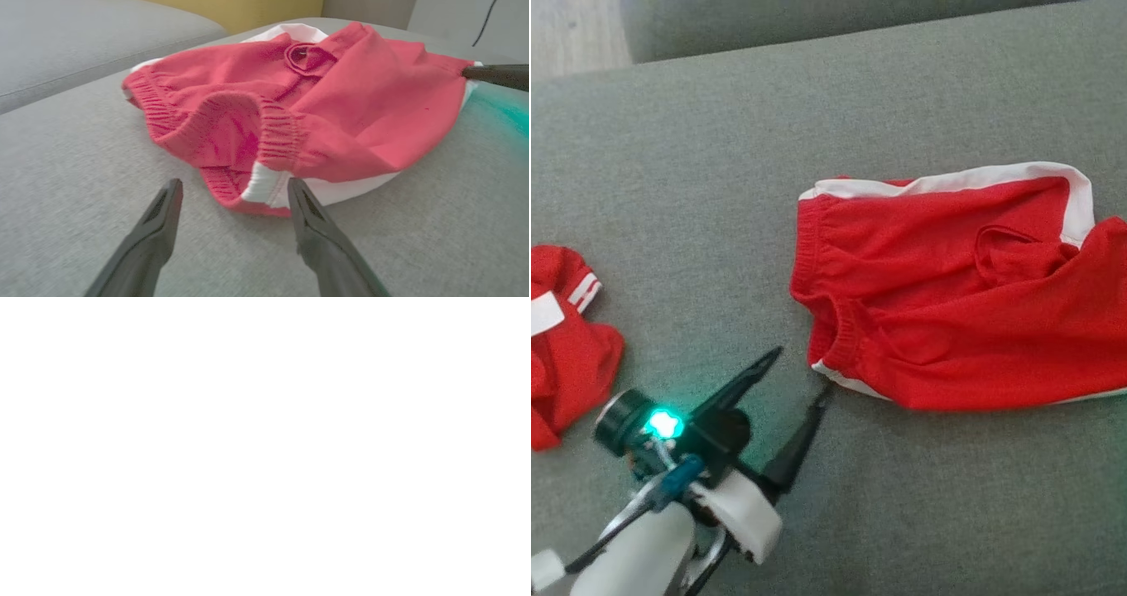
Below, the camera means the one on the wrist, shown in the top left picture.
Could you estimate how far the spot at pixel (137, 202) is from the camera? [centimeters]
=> The camera is 14.5 cm from the spot at pixel (137, 202).
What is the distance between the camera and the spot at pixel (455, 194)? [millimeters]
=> It's about 187 mm away.
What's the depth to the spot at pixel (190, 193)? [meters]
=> Maybe 0.154 m.
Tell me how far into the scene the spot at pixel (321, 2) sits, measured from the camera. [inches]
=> I'd say 30.0 in.
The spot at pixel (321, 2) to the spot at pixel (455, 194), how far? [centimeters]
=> The distance is about 71.6 cm.
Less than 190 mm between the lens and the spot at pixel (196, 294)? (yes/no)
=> Yes.
